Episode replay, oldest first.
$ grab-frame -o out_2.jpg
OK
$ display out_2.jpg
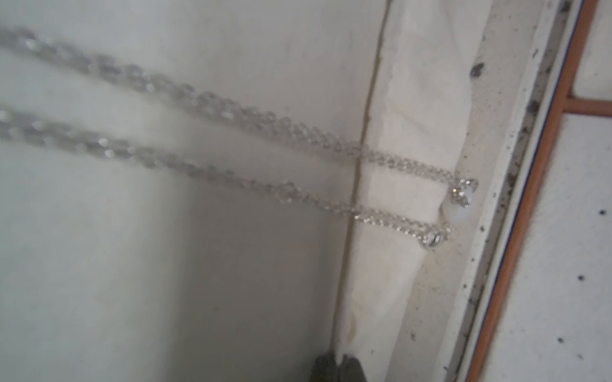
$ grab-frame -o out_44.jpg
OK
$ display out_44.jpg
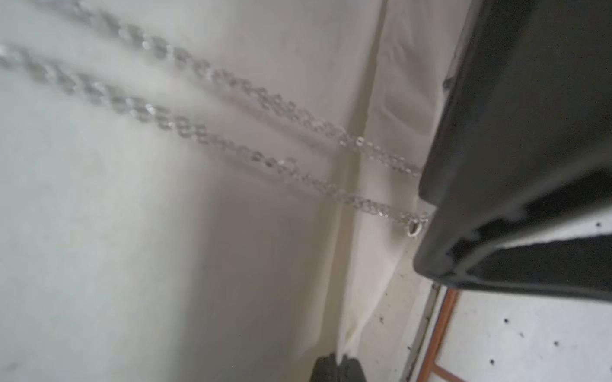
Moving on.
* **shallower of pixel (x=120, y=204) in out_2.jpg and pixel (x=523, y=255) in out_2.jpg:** pixel (x=120, y=204) in out_2.jpg
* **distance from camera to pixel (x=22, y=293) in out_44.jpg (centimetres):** 4.8
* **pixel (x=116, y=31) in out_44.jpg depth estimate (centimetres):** 5.3
